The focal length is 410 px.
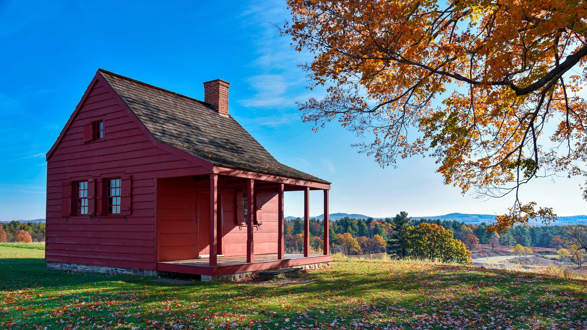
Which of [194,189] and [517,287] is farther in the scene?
[194,189]

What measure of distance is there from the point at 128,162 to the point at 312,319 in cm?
803

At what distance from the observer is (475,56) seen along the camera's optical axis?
11.0 metres

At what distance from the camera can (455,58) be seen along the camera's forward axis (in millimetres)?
10836

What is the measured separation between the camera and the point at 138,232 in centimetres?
1197

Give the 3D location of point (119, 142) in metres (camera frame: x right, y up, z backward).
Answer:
(-5.39, 0.71, -12.81)

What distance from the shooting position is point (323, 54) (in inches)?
420

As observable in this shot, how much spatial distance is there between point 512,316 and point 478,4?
6.79 meters

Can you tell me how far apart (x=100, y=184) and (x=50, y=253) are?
3638 millimetres

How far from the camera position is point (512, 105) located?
12.0 meters

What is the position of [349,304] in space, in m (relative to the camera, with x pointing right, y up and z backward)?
(1.14, -2.84, -8.41)

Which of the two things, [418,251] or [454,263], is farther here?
[418,251]

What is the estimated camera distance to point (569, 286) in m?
10.7

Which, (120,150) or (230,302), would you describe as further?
(120,150)

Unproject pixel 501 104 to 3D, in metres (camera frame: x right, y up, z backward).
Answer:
(5.88, 1.71, -11.66)

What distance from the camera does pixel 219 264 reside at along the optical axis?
36.8 ft

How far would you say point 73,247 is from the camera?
13695 millimetres

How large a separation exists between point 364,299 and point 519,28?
6883 millimetres

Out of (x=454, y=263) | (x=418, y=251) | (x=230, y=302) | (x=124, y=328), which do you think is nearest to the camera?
(x=124, y=328)

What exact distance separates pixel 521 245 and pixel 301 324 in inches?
3107

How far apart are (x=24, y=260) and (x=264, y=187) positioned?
10.6m

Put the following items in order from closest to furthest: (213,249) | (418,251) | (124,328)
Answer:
(124,328), (213,249), (418,251)

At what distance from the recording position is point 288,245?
64375 mm
